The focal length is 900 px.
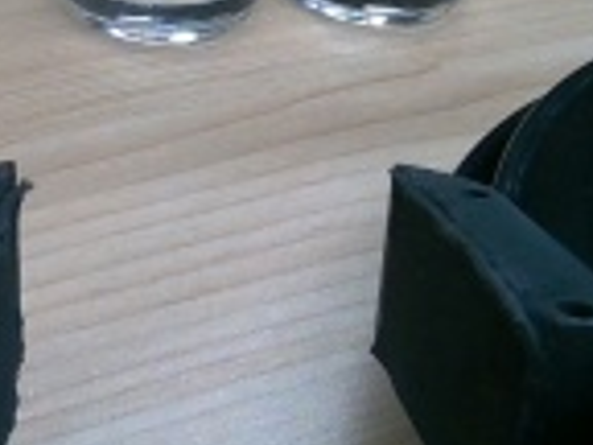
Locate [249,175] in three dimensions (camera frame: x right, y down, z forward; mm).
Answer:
(-11, -10, 198)

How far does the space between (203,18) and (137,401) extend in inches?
4.49

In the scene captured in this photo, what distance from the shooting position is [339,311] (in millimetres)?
173

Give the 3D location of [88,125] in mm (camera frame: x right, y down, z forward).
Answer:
(-48, -22, 200)

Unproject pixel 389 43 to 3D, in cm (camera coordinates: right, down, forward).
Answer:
(2.4, -4.9, 25.0)

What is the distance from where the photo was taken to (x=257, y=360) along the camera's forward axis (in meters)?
0.161

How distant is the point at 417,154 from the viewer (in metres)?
0.215

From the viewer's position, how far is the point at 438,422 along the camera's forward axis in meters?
0.094

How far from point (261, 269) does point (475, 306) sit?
0.310 feet

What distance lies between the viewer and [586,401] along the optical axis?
0.257 feet

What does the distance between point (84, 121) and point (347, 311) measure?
0.246 feet

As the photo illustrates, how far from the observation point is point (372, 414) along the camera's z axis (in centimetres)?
15.7

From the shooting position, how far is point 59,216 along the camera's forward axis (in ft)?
0.581

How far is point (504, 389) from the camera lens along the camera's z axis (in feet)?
0.267

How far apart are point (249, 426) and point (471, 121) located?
0.109m

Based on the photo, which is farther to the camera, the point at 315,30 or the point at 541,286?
the point at 315,30

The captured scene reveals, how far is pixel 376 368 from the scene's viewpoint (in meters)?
0.165

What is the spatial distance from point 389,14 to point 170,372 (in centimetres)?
13.5

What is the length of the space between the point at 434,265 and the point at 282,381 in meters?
0.069
